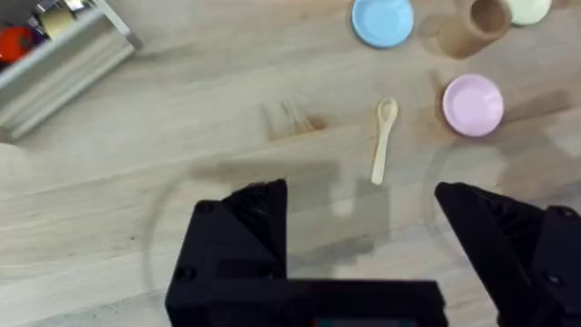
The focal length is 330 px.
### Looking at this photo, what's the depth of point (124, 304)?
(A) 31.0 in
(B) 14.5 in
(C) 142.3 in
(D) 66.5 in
B

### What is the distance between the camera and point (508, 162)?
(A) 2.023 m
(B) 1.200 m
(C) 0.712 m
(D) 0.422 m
D

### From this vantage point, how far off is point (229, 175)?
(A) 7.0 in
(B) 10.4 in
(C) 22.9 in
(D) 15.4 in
D

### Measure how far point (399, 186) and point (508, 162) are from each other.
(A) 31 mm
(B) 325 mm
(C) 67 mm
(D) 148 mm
D

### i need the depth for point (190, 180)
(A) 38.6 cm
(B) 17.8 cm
A

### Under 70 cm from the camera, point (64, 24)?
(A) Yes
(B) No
A

